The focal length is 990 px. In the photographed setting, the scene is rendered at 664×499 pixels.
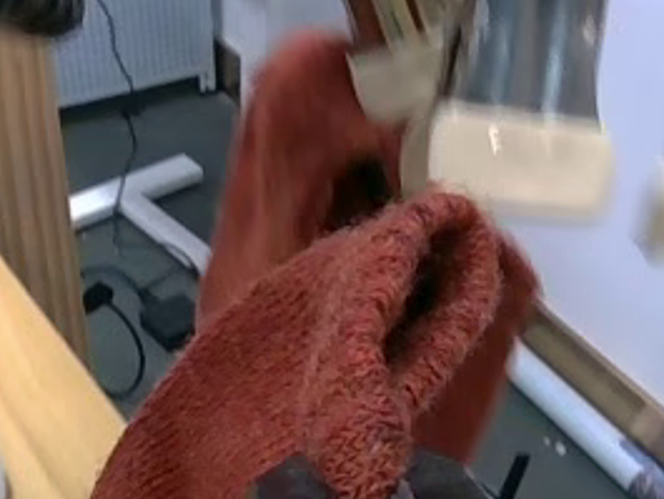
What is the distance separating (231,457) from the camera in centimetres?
11.1

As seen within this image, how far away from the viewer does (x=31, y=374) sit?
0.349 meters

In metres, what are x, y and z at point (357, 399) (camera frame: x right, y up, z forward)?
(0.002, -0.014, 0.089)

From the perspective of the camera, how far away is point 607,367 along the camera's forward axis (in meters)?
1.218

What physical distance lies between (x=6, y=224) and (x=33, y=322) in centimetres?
10.7

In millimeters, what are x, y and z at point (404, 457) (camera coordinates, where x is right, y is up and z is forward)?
(6, -18, 85)

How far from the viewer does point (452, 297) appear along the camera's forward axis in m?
0.111

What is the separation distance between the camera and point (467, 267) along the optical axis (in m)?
0.114

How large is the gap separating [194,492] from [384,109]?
0.068m

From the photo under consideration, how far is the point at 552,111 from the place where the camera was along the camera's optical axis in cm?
10.8

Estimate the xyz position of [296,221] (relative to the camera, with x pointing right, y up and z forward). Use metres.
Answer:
(-0.006, 0.004, 0.162)

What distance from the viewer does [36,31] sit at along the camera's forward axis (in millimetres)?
108

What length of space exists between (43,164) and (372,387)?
1.324 feet

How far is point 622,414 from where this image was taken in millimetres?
1214

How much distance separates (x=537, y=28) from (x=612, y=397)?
46.29 inches

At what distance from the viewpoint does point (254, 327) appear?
0.376 ft
